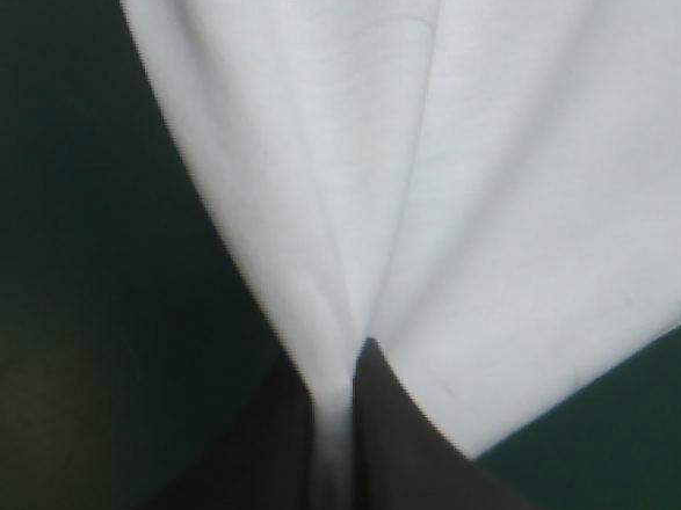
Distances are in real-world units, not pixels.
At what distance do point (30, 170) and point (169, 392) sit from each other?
0.297 feet

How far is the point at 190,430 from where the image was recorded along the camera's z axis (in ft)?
0.666

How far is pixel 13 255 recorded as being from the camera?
19.6 cm

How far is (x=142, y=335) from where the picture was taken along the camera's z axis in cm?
20.1

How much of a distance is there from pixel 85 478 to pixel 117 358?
41 mm

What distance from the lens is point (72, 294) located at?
7.81 inches

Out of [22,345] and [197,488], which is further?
[22,345]

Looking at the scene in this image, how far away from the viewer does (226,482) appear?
6.9cm

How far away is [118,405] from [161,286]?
4.3cm

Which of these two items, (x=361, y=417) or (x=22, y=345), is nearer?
(x=361, y=417)

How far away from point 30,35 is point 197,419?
145 mm

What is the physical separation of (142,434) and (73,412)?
2.4 centimetres

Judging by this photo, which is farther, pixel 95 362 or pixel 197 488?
pixel 95 362

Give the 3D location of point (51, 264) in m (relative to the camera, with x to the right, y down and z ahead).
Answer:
(-0.099, 0.003, 0.197)

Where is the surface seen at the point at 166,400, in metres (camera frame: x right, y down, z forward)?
(-0.060, 0.051, 0.202)

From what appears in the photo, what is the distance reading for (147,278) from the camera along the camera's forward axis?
20.2 cm

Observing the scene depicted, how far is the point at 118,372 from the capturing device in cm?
20.0

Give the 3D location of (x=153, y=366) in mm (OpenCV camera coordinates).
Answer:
(-65, 39, 201)

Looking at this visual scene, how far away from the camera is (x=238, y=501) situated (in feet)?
0.214

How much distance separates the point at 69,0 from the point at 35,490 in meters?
0.169

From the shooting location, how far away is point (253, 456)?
2.99 inches
